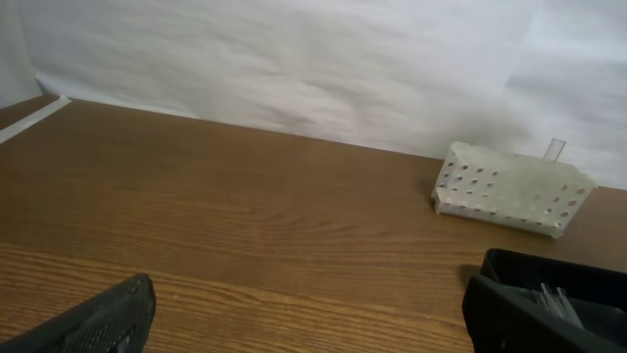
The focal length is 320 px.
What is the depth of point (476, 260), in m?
0.387
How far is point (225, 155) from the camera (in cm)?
52.7
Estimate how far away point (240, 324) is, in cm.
27.3
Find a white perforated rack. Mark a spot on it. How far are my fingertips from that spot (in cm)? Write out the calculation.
Where the fingertips would meet: at (307, 295), depth: about 9.6 cm
White perforated rack: at (512, 190), depth: about 45.0 cm
Ahead = object depth - fingertip depth = 45.0 - 9.6 = 35.4 cm
Right of the fingertips: about 29.5 cm
Down from the fingertips: about -1.7 cm
Straight-line distance = sqrt(ahead^2 + right^2 + down^2) = sqrt(35.4^2 + 29.5^2 + (-1.7)^2) = 46.1 cm
